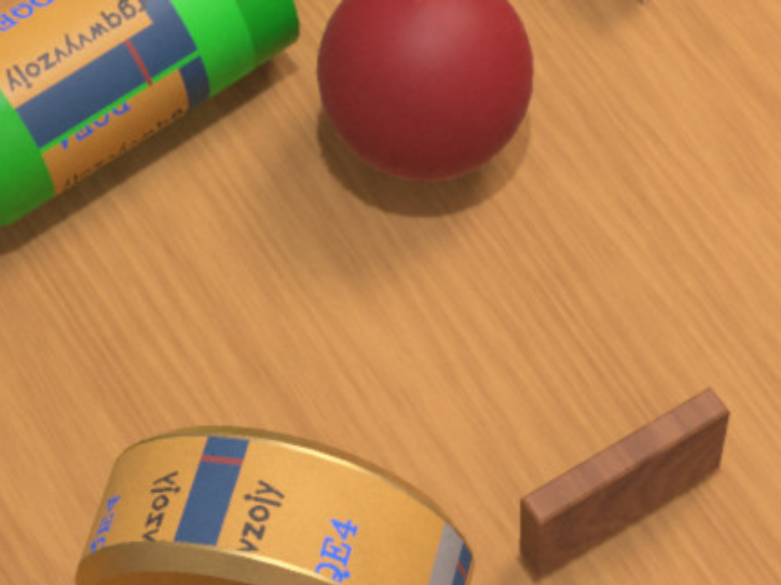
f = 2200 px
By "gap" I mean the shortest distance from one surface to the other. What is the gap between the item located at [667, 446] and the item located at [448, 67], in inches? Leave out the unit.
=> 3.5
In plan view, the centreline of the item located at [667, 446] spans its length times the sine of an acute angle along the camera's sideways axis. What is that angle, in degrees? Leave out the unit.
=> 63
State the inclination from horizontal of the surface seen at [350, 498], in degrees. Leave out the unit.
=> 26
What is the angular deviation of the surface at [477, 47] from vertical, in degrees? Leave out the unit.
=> 54
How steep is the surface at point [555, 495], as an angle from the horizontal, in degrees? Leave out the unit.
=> 0
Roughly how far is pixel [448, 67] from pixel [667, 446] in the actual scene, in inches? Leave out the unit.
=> 4.4
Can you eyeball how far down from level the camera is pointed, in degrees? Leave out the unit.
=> 59
